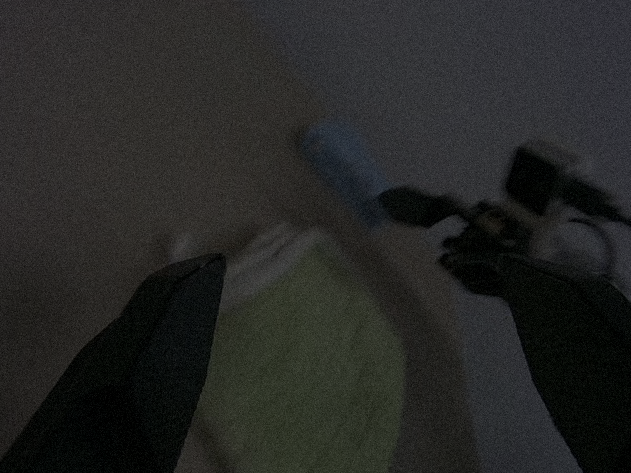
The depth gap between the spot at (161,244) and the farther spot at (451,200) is 0.120 metres.
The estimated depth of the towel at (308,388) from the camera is 0.218 metres.
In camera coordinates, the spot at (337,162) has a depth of 0.469 metres.
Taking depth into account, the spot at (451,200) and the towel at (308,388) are 0.178 metres apart.
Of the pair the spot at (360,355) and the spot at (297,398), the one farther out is the spot at (360,355).
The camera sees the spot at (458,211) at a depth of 0.306 metres.
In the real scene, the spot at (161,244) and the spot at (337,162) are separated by 0.307 metres, point to point.
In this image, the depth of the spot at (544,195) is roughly 0.269 metres.
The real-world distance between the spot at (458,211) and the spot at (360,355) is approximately 0.127 metres.
